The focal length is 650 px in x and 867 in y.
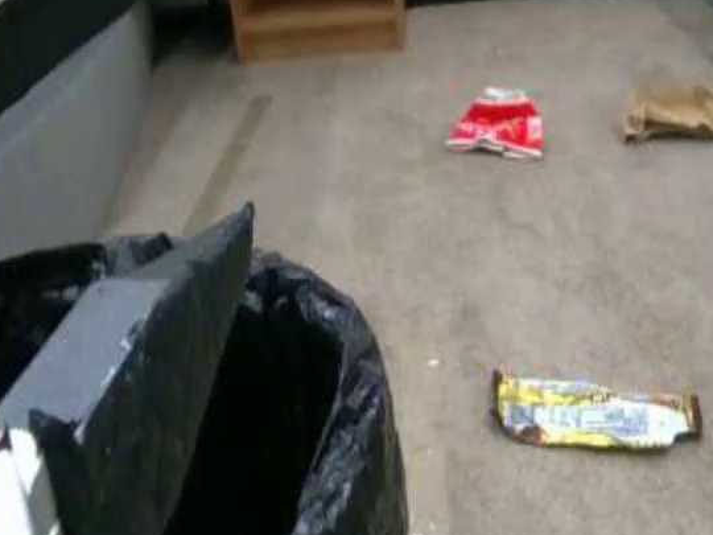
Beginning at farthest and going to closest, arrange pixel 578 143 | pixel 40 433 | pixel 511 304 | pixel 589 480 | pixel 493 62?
1. pixel 493 62
2. pixel 578 143
3. pixel 511 304
4. pixel 589 480
5. pixel 40 433

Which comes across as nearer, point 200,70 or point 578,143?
point 578,143

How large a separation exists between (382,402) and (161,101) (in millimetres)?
1326

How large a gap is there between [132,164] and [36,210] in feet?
1.23

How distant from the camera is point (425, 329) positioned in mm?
765

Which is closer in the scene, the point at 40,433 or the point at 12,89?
the point at 40,433

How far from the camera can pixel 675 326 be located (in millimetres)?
701

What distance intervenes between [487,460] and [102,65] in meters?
0.80

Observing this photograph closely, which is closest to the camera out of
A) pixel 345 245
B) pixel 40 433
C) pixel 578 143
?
pixel 40 433

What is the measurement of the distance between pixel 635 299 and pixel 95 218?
2.532 ft

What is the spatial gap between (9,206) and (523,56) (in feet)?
3.41

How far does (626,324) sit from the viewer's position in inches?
28.27

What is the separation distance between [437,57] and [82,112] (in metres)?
0.80

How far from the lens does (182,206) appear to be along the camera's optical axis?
1079mm

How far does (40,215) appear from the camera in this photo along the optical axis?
87.2 centimetres

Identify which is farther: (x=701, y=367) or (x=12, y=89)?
(x=12, y=89)

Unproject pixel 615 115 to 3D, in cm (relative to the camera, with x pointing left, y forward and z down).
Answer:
(-48.5, 113.9, -21.3)

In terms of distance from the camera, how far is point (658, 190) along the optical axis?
92.4cm

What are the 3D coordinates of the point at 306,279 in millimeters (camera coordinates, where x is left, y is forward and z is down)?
(22, 313, 4)

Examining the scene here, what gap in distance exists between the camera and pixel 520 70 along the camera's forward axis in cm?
136.8

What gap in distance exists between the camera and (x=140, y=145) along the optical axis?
128.7cm

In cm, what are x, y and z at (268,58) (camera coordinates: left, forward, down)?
(20.8, 160.4, -38.3)

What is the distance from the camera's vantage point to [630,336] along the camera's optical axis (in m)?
0.70
